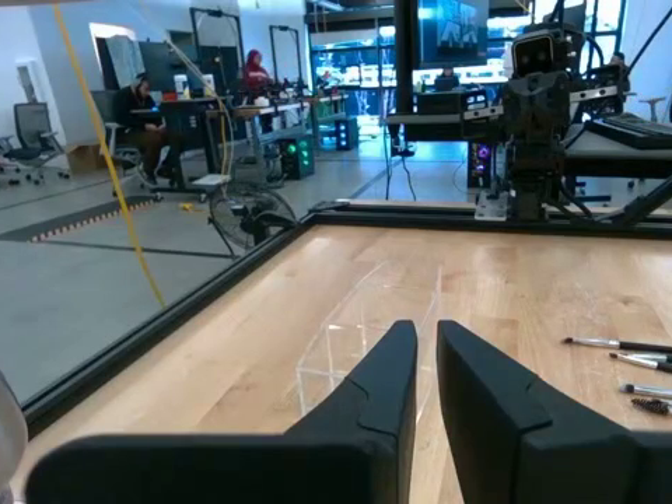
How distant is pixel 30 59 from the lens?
518.5cm

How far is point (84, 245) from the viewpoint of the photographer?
3509 millimetres

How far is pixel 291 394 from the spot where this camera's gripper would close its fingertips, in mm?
299

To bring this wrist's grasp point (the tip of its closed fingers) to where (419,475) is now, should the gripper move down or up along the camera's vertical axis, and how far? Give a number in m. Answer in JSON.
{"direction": "down", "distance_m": 0.126}

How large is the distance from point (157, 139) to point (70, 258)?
6.262 feet

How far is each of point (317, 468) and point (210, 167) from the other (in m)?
5.061

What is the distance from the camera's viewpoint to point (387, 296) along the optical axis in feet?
1.775

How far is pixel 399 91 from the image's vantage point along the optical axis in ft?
3.865

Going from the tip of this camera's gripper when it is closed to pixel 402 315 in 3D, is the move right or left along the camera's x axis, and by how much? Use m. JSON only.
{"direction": "right", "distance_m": 0.053}

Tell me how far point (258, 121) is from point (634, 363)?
4.777 m

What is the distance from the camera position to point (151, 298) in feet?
8.301

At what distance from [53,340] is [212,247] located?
1.255 meters

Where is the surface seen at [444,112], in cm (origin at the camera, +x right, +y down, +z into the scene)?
(27.9, -35.6, 114.3)

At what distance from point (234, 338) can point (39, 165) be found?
611.1 cm

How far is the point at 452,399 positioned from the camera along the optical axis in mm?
86

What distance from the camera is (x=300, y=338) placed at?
1.540ft

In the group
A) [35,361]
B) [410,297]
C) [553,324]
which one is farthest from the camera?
[35,361]

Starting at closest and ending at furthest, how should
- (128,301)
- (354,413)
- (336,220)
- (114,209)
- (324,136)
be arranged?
(354,413), (336,220), (128,301), (114,209), (324,136)

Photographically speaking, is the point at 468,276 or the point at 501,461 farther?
the point at 468,276

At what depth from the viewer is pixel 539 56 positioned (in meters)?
0.520

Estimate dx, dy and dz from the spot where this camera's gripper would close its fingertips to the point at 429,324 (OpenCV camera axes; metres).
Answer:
(0.078, 0.055, 0.360)

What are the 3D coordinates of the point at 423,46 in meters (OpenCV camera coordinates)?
(0.215, -0.501, 1.095)

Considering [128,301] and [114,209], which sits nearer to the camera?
[128,301]

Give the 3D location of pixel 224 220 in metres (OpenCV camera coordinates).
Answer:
(-0.662, -0.189, 2.811)

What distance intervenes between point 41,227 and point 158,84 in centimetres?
164.6

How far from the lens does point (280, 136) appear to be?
15.796ft

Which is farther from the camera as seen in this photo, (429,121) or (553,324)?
(429,121)
